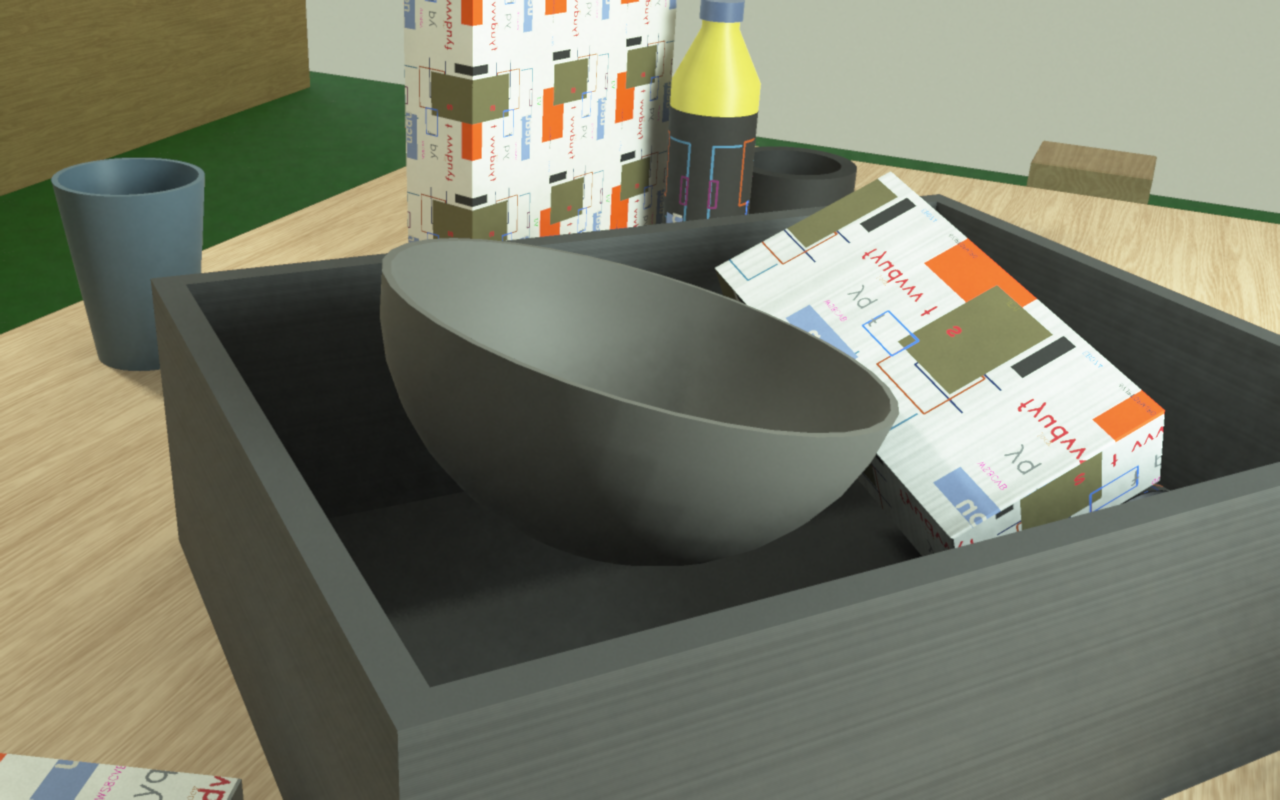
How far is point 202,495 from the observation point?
480 millimetres

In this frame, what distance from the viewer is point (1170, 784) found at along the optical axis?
44.8 centimetres

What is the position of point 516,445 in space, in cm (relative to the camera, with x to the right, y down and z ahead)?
(-3.6, 1.3, 37.9)

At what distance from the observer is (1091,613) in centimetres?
38.4

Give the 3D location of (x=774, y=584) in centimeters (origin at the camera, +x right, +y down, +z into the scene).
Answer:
(5.7, 7.8, 55.4)

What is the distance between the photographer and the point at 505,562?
55.8cm

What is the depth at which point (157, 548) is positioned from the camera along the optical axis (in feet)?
1.831

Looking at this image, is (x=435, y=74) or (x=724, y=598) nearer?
(x=724, y=598)

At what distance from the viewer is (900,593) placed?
0.339 m

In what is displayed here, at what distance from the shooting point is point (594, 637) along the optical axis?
51.2 centimetres

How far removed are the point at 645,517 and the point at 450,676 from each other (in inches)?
5.48

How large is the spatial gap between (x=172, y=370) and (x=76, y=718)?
0.131 m

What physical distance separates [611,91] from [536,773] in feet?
2.146

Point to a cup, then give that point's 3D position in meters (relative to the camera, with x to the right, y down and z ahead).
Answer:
[129,245], at (-0.267, -0.081, 0.682)

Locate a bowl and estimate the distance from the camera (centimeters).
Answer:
(610,446), 36.9 centimeters

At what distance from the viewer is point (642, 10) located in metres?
0.888

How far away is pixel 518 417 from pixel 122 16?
14.668ft

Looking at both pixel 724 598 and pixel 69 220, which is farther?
pixel 69 220
